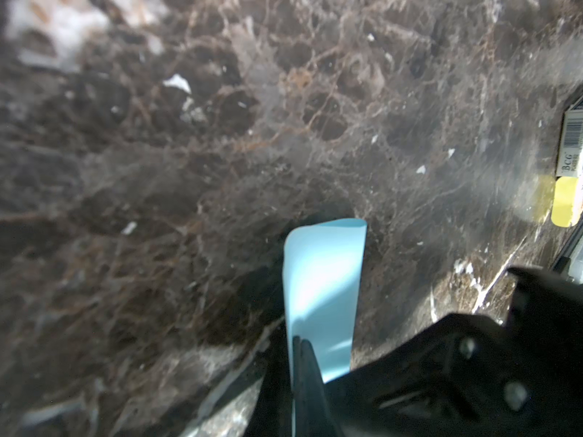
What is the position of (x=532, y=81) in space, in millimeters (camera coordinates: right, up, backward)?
(183, 97, -179)

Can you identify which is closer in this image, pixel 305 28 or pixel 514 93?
pixel 305 28

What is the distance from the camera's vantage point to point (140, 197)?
0.202 ft

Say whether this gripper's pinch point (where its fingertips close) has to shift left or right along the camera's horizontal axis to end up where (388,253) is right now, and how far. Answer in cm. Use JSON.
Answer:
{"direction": "right", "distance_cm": 4.8}

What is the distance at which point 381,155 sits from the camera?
10.6 centimetres

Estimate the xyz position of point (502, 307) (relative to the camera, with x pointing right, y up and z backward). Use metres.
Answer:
(0.223, -0.088, -0.256)

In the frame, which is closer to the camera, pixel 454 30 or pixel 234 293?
pixel 234 293

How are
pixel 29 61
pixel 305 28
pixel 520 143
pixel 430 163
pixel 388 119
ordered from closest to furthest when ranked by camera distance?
pixel 29 61 → pixel 305 28 → pixel 388 119 → pixel 430 163 → pixel 520 143

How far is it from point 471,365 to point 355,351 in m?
0.055

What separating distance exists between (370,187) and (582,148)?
289mm

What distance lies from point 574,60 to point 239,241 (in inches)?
13.62

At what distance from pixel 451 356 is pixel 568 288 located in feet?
0.142

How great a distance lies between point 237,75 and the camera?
6.7 cm

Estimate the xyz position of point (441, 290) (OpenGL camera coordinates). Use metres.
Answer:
(0.104, -0.046, -0.168)

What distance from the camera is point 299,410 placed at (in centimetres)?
6.4

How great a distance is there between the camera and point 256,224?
0.264 feet

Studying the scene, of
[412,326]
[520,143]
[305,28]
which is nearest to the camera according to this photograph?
[305,28]

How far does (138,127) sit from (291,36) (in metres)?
0.050

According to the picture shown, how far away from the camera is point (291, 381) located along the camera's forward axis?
0.245 feet

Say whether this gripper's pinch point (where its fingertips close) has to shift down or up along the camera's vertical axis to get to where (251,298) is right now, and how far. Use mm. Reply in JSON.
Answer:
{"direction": "up", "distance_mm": 22}

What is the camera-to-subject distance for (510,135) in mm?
177

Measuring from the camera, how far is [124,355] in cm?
6.8

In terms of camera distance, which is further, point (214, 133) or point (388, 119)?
point (388, 119)

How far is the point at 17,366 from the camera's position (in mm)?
56

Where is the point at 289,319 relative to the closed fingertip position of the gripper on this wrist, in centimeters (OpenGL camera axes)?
(-0.2, 1.3, 0.6)

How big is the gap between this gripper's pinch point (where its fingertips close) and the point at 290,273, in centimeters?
3.2

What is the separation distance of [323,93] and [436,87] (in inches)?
2.83
